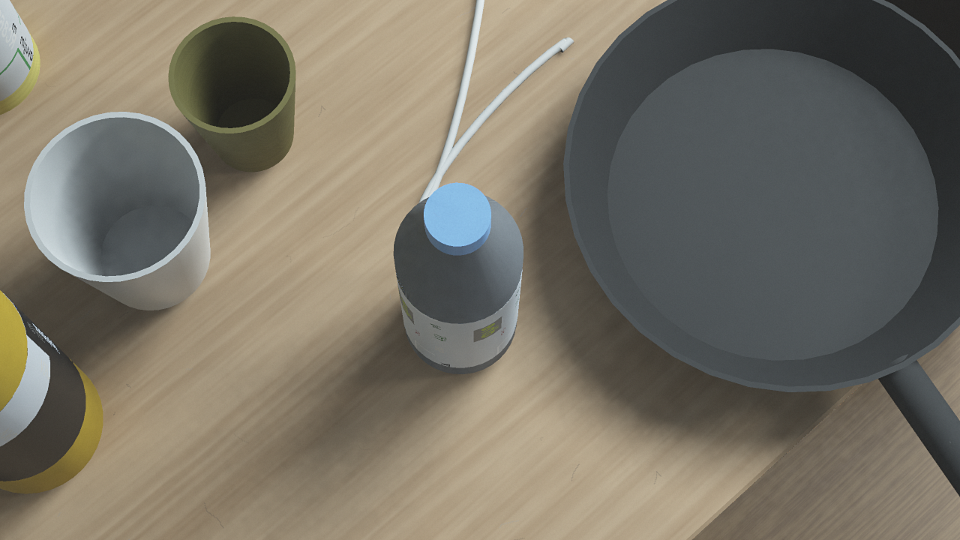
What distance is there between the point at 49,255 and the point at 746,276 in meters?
0.372

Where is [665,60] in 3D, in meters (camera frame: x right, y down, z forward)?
(0.106, -0.120, 0.890)

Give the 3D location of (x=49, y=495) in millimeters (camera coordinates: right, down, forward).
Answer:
(-229, 120, 830)

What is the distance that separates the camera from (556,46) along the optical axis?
904 millimetres

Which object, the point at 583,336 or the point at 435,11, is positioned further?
the point at 435,11

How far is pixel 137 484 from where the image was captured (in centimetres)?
83.2

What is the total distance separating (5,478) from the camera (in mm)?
786

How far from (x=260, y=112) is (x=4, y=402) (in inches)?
10.45

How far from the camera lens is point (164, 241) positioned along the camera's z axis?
868mm

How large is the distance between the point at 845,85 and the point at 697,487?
250 mm

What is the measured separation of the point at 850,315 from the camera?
0.857 metres

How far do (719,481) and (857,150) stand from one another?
0.207m

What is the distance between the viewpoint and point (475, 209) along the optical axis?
69.4 cm

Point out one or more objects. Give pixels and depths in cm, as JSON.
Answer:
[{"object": "pan", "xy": [779, 195], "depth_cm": 87.8}, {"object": "bottle", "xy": [459, 278], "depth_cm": 71.8}]

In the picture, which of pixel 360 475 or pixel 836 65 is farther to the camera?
pixel 836 65

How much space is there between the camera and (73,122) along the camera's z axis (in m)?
0.894

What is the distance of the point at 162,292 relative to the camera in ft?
2.679
